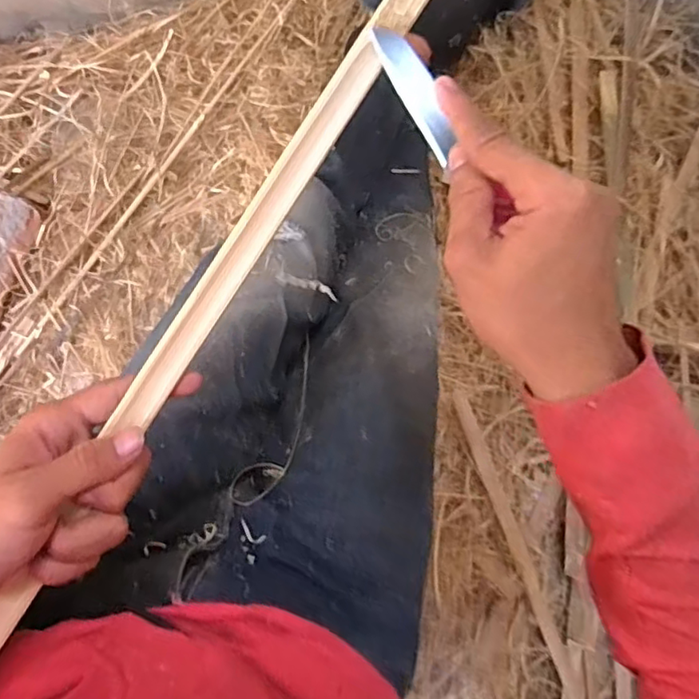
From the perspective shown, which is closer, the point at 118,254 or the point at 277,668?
the point at 277,668

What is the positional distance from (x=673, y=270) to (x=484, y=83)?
385 mm

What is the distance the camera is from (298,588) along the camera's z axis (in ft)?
1.658

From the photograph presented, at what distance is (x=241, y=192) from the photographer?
86.1 centimetres

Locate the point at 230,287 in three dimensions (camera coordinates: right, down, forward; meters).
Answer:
(-0.068, -0.036, 0.324)

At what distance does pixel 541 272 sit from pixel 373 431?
1.031ft

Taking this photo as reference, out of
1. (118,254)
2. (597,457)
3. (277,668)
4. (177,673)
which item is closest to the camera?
(597,457)

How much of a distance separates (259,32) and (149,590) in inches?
32.03

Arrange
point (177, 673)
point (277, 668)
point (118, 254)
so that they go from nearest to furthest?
point (177, 673) < point (277, 668) < point (118, 254)

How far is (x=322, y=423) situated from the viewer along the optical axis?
1.922ft

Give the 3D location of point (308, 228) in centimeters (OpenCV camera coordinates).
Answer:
(-4.8, -13.3, 63.0)

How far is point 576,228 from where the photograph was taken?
29.4cm

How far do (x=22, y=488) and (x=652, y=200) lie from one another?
963mm

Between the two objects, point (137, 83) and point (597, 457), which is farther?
point (137, 83)

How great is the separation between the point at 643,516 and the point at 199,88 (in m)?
0.833

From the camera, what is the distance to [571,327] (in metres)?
0.304

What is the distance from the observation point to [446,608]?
0.827 metres

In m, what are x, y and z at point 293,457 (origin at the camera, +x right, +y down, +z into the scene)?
(-0.057, 0.090, 0.561)

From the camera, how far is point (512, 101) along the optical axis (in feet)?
3.162

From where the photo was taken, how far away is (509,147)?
303mm

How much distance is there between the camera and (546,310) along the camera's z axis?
0.304m

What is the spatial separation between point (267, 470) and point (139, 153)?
56.8 centimetres

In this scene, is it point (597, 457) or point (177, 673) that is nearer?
point (597, 457)
